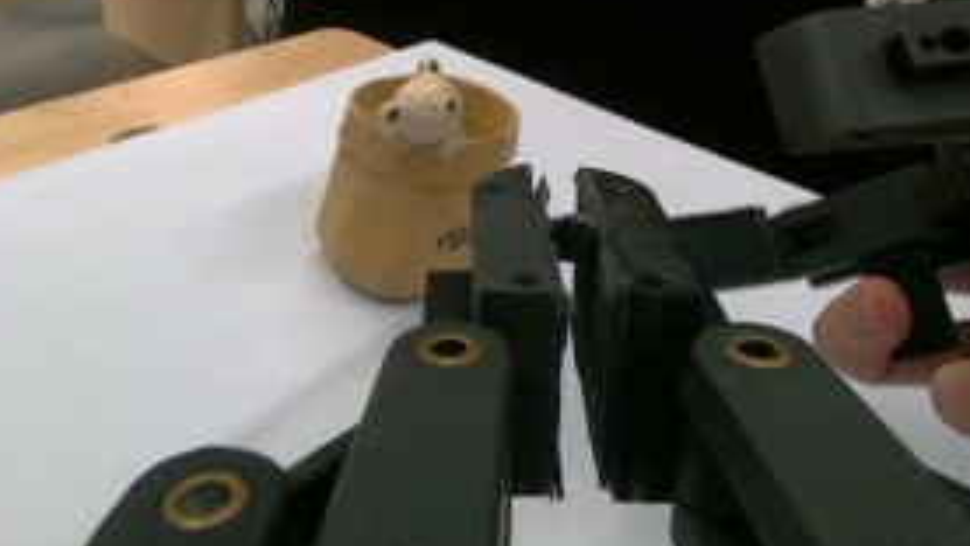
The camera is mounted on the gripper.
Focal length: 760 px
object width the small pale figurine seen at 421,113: 3.0 centimeters
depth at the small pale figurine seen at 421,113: 28.0 centimeters
